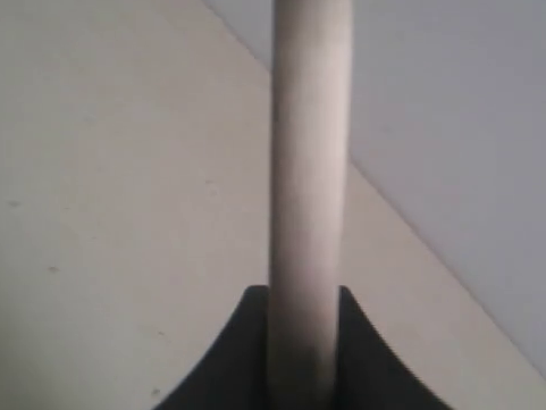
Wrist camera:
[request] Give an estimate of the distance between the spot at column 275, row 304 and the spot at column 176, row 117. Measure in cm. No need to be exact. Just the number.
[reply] 30
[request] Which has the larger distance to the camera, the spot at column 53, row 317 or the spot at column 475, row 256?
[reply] spot at column 475, row 256
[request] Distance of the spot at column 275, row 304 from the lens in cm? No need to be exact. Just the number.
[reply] 9
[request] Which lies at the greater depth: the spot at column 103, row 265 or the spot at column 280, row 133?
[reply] spot at column 103, row 265
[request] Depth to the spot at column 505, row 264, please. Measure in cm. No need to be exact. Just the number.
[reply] 39
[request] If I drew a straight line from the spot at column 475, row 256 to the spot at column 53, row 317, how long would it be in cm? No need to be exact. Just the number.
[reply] 28
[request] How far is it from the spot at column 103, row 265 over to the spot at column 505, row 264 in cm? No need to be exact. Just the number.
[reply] 27
